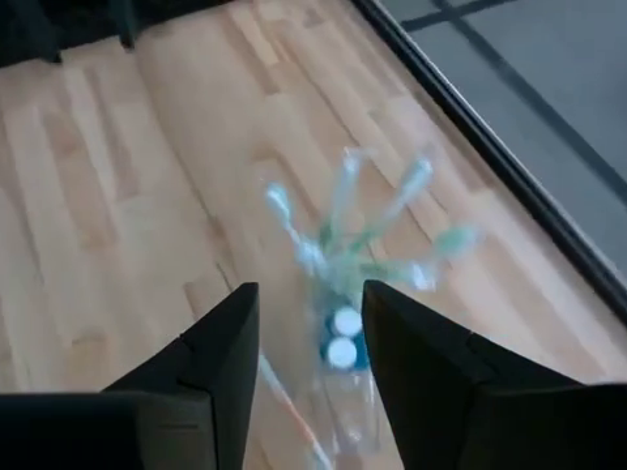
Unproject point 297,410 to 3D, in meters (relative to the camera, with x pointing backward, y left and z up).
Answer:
(-0.403, 0.016, -0.166)

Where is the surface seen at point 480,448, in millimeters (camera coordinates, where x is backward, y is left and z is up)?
(-64, -24, -31)

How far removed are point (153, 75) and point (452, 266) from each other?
46.3 cm

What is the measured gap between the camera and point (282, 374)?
1.367ft

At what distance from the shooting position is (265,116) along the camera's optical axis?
555mm

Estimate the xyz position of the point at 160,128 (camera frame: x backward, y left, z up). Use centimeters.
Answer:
(-53.1, 19.7, 13.7)

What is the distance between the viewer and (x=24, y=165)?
48.8 centimetres

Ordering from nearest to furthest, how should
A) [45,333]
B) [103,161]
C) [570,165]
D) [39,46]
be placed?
[45,333] → [103,161] → [39,46] → [570,165]

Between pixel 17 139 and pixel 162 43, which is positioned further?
pixel 162 43

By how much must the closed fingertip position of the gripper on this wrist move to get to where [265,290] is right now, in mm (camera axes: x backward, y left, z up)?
(-342, 53, -41)

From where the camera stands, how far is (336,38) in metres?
0.63

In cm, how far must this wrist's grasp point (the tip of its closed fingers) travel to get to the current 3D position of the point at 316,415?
33.1

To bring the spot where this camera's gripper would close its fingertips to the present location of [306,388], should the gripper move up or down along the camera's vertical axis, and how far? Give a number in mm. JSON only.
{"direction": "down", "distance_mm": 131}

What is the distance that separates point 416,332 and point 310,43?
0.62 meters

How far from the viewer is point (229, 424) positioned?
7.1 cm

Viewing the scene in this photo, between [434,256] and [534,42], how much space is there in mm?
1930

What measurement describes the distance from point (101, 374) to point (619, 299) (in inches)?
21.21

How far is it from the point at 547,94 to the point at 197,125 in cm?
176.6

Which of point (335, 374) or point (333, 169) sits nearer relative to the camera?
point (335, 374)

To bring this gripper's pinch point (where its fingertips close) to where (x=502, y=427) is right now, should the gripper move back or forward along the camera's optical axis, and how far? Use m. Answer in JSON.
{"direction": "back", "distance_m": 0.051}

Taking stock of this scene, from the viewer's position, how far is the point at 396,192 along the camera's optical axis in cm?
52.4

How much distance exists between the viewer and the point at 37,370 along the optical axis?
1.280ft

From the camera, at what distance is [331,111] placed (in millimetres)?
570

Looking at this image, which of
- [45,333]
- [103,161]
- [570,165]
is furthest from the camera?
[570,165]

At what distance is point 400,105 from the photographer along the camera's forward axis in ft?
1.93

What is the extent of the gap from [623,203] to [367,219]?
1.53 meters

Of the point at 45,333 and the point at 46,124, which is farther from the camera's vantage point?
the point at 46,124
